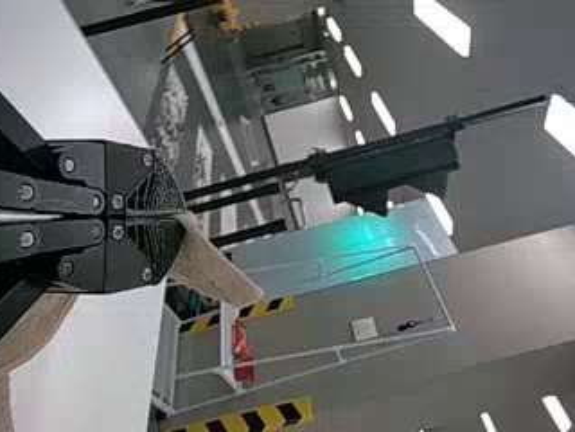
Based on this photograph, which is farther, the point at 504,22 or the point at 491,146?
the point at 491,146

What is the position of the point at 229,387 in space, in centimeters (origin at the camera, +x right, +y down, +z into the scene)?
(-30.7, 91.6, 210.7)

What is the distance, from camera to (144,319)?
22.43 inches

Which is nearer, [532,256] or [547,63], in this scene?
[532,256]

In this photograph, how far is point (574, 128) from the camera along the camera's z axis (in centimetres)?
211.8

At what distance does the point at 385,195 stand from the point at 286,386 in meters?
1.159

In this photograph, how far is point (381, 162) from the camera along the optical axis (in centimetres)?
205.9

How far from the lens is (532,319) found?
1.947m

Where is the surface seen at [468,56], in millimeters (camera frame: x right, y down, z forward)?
(1674, -1474, 3471)

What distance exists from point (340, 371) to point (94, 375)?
5.931 ft

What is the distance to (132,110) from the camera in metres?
2.784

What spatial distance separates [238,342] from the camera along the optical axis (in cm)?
206.3

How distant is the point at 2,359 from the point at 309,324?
2.111 metres

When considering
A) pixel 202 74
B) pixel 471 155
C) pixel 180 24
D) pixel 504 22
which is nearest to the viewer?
pixel 504 22

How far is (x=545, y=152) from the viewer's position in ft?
8.595

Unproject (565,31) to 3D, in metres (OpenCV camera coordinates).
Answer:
(1.733, -1.151, 2.283)

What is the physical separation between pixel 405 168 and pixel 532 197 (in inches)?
60.48

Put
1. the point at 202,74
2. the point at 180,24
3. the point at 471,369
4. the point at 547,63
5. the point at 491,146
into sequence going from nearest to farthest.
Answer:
the point at 471,369, the point at 547,63, the point at 491,146, the point at 180,24, the point at 202,74

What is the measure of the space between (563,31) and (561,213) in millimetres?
1193

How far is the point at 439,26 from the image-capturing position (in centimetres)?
371.8

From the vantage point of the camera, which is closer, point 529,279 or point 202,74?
point 529,279

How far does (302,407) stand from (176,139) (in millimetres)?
2524

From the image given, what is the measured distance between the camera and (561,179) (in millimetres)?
2507
